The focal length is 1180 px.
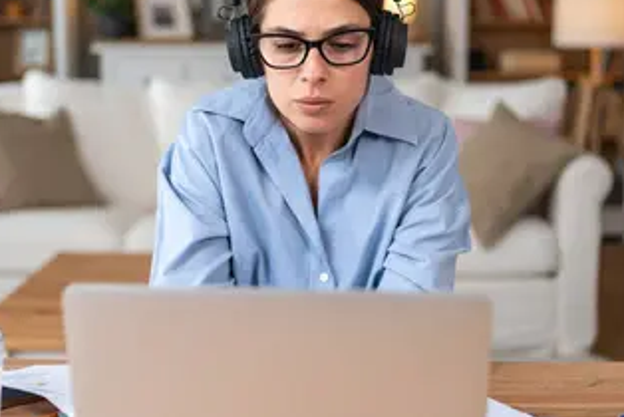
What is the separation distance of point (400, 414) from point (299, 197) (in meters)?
0.56

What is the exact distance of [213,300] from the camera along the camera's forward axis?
80 cm

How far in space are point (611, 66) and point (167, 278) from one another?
4983 mm

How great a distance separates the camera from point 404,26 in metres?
1.32

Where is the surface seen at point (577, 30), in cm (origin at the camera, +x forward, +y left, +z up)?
(526, -118, 79)

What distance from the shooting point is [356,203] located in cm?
135

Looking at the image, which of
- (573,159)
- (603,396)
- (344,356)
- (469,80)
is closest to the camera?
(344,356)

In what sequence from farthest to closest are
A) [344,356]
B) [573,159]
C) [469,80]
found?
[469,80] → [573,159] → [344,356]

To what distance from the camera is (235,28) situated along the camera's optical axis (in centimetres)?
130

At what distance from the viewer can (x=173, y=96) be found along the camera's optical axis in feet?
13.6

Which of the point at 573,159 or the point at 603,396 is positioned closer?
the point at 603,396

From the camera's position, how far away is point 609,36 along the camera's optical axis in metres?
5.25

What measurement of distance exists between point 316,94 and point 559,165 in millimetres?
2605

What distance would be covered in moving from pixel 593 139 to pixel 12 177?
2.78 metres

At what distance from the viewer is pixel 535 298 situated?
3.58 meters

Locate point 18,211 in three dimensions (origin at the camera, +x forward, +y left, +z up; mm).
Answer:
(3872, 960, -10)

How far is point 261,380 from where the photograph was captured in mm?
809

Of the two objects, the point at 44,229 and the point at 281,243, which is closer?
the point at 281,243

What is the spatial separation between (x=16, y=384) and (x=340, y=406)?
52 cm

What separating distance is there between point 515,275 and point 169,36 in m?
2.83

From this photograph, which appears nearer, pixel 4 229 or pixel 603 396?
pixel 603 396

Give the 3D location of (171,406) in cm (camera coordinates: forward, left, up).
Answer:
(82, 10, -14)

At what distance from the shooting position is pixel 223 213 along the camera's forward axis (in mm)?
1354
